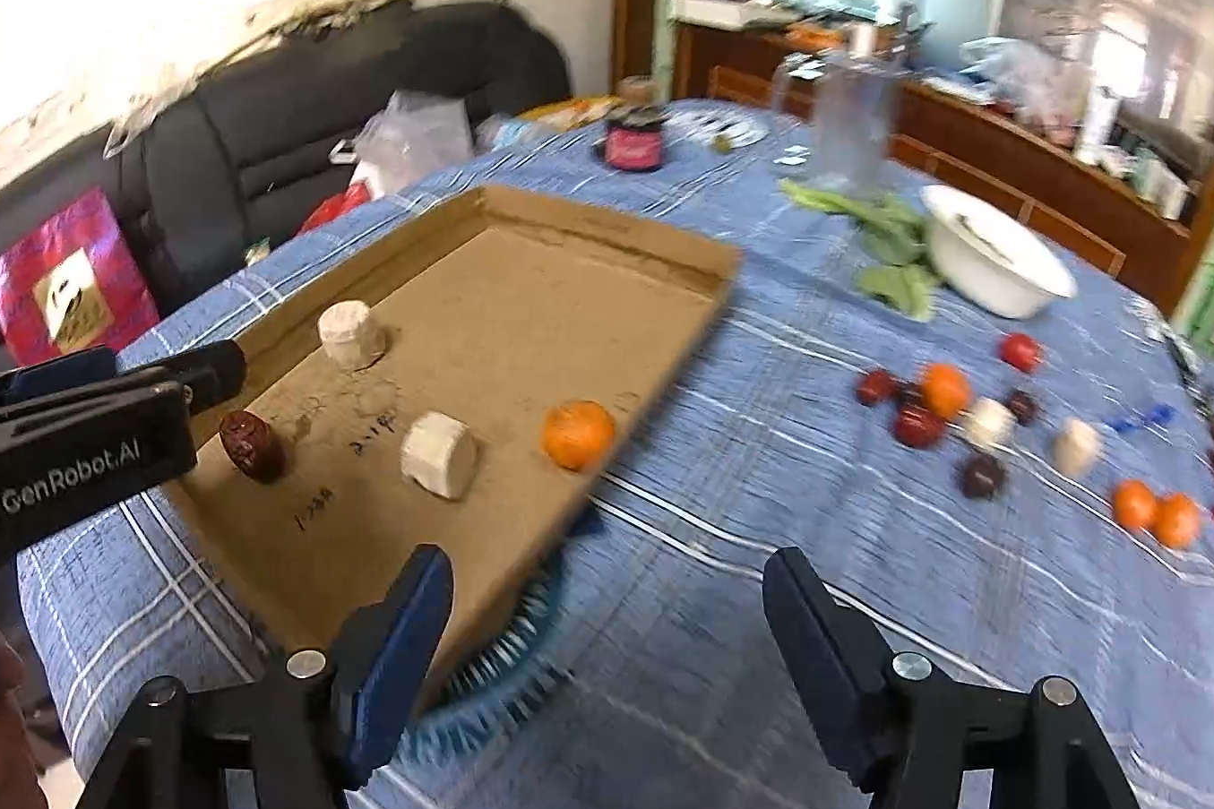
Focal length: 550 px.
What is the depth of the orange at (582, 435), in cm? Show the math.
Real size ≈ 3.1 cm
Edge pixels: (542, 435), (615, 435)
Size in the image = 615 − 542 = 73 px
Distance from the camera = focal length × real size / size in the image = 550 × 3.1 / 73 = 23.4 cm
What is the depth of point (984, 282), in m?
0.340
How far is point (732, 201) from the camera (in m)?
0.460
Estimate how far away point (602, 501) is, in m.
0.238
